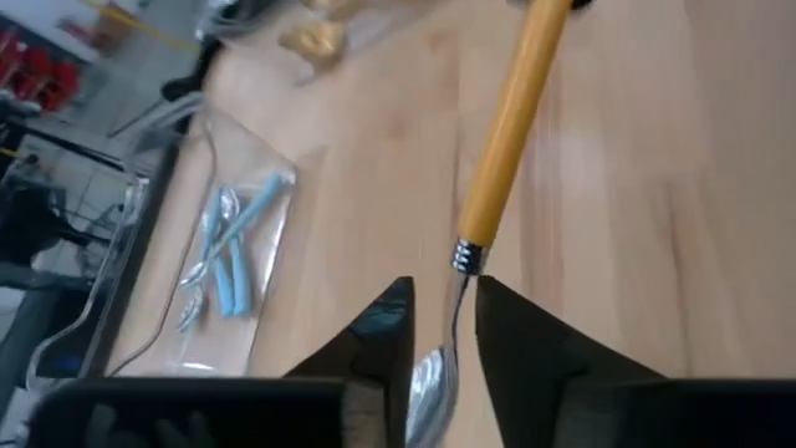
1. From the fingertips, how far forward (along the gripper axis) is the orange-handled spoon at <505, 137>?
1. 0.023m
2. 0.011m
2. 0.011m
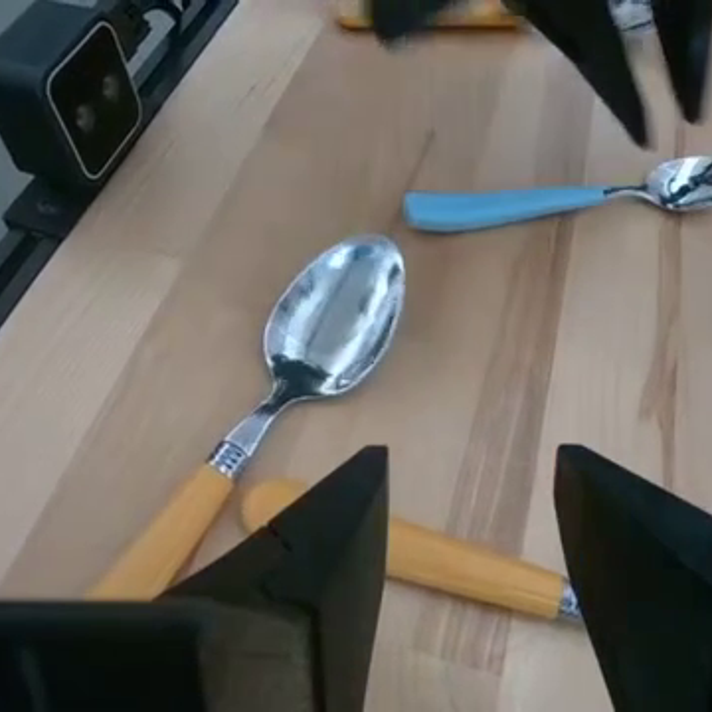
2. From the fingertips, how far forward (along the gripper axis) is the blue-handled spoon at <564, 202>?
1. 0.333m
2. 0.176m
2. 0.176m
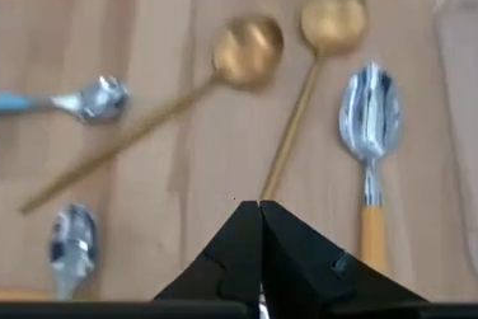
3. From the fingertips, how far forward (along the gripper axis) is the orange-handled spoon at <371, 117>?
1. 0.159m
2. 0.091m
1. 0.159m
